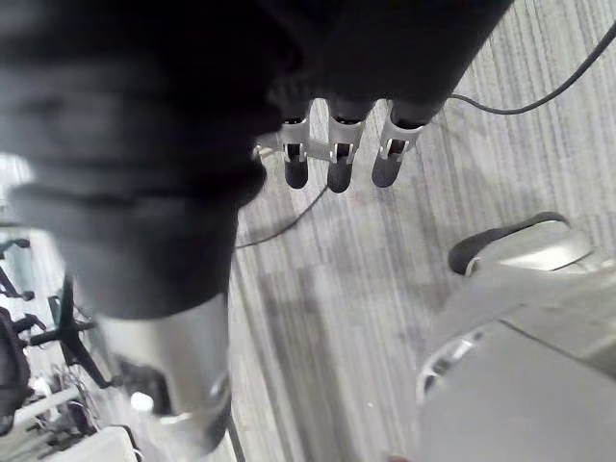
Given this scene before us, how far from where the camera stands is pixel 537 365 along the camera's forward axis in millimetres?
149

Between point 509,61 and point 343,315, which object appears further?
point 343,315

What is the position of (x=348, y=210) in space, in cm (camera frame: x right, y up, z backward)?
(11.3, 7.4, -67.3)

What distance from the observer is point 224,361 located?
77 millimetres

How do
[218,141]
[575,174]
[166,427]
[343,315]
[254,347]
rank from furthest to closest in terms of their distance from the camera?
1. [254,347]
2. [343,315]
3. [575,174]
4. [166,427]
5. [218,141]

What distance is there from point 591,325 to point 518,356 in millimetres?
39

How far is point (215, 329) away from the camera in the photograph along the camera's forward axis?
0.071m

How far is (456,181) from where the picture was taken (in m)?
0.558

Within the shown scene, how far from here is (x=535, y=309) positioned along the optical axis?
19.3cm

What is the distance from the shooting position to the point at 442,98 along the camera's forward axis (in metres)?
0.081

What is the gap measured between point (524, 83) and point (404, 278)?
408mm

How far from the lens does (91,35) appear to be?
0.037m

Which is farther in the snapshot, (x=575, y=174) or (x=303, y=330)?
(x=303, y=330)

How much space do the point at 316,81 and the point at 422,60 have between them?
24 millimetres

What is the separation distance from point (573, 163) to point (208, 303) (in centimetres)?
63.9

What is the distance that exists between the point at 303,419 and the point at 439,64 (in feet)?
2.996

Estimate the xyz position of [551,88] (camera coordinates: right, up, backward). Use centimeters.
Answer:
(41.7, 25.6, -47.5)

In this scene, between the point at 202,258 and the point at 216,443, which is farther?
the point at 216,443

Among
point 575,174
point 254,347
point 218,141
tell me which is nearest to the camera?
point 218,141

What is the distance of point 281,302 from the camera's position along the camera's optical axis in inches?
31.67

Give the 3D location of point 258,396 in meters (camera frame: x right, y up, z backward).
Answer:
(-0.128, -0.473, -0.890)

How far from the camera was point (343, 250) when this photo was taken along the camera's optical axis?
2.271 ft

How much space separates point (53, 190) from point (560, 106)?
0.669 m
